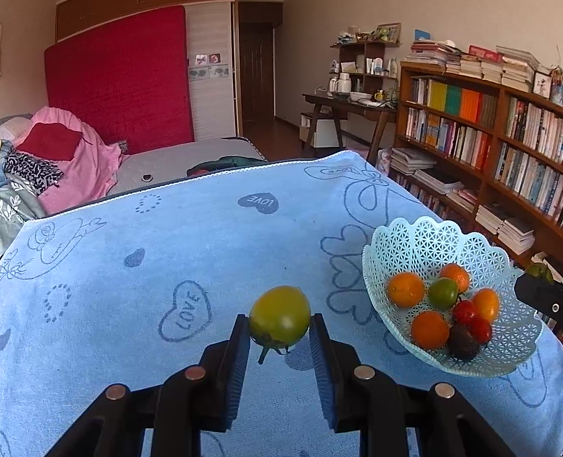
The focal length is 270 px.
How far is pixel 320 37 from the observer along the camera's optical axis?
2.89 meters

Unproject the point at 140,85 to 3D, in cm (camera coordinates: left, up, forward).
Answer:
(154.4, 164.4, 238.4)

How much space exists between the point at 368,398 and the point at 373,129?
2706 mm

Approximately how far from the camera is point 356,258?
332 millimetres

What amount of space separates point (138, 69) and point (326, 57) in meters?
2.26

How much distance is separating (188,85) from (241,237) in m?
3.03

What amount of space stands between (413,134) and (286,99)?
3479 millimetres

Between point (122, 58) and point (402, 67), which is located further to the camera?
point (122, 58)

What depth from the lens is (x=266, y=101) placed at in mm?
5201

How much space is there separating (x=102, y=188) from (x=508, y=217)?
235.4 cm

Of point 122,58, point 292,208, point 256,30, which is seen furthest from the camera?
point 256,30

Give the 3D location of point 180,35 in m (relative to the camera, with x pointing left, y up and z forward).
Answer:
(1.100, 2.182, 2.251)

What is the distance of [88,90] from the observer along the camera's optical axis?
7.154 feet

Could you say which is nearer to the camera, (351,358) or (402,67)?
(351,358)

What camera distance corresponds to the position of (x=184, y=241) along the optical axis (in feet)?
1.18

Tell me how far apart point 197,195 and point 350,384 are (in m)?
0.46

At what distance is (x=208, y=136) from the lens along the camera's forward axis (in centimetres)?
323.5

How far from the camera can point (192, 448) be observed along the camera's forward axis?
0.148 feet

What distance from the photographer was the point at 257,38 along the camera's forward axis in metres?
4.49

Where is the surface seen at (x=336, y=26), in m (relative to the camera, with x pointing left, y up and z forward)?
(-0.649, 2.444, 2.494)

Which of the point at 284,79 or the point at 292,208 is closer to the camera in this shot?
the point at 292,208

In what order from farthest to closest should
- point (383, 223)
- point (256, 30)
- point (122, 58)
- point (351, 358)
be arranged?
point (256, 30) → point (122, 58) → point (383, 223) → point (351, 358)

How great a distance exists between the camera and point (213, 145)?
2.11 metres
